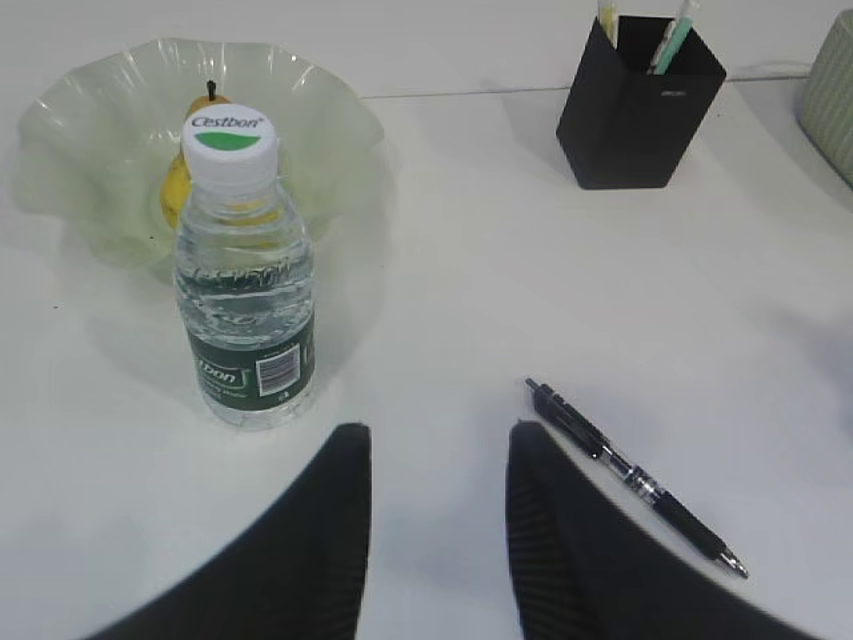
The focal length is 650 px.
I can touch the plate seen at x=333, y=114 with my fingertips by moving 7.0 cm left, 2.8 cm up and 37.4 cm forward.
